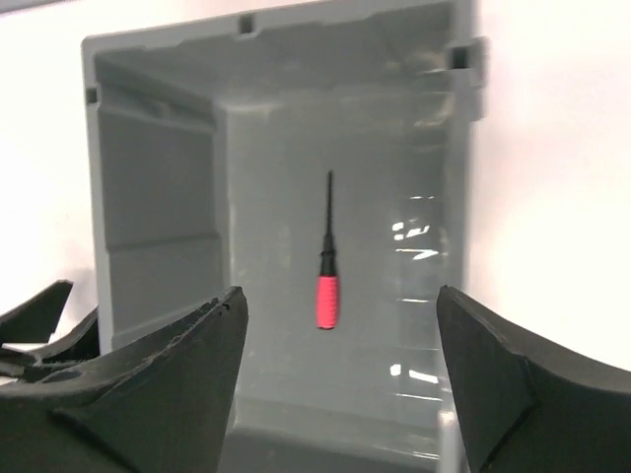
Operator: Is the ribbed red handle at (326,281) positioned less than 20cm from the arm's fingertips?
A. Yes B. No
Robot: B. No
